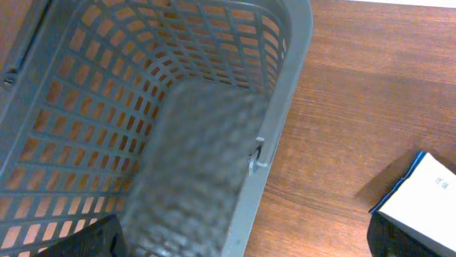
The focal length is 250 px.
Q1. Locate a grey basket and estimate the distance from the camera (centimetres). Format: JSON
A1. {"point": [292, 70], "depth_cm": 20.1}

